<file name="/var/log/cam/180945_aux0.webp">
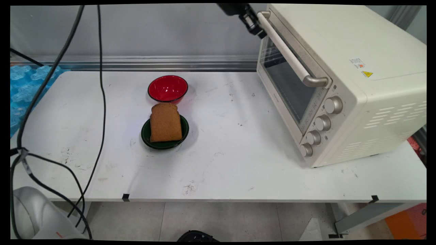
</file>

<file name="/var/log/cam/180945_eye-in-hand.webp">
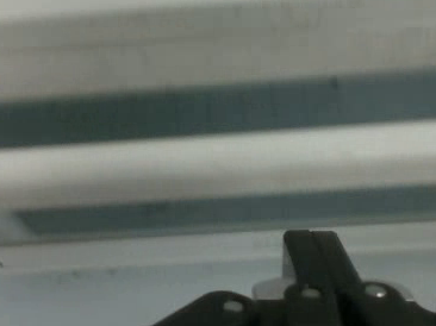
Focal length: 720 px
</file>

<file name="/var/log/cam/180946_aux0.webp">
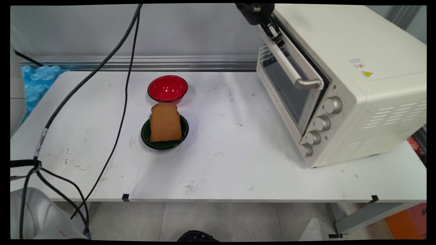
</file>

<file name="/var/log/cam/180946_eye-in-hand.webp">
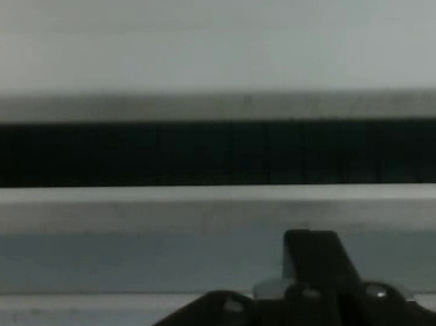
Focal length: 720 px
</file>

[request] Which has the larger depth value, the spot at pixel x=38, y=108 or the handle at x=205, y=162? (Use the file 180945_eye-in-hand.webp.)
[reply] The spot at pixel x=38, y=108.
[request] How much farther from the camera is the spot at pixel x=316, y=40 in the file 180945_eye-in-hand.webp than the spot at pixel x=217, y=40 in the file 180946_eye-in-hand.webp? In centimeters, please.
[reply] 6.7 centimetres.
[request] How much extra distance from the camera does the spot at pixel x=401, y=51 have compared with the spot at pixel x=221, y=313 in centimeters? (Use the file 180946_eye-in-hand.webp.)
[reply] 5.9 centimetres.
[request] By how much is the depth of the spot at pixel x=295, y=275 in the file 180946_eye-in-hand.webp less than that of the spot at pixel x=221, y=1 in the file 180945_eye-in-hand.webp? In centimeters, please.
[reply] 9.4 centimetres.
